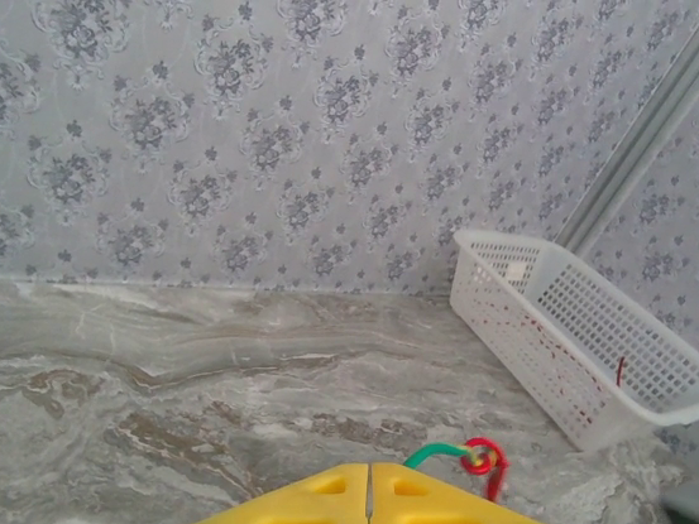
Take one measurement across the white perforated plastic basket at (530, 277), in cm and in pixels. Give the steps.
Actual size ≈ 30.9 cm
Edges: (459, 255), (669, 425)
Size in pixels = sqrt((669 - 459)^2 + (425 - 255)^2) = 270 px
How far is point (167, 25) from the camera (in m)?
0.395
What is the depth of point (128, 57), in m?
0.397
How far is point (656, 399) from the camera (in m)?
0.670
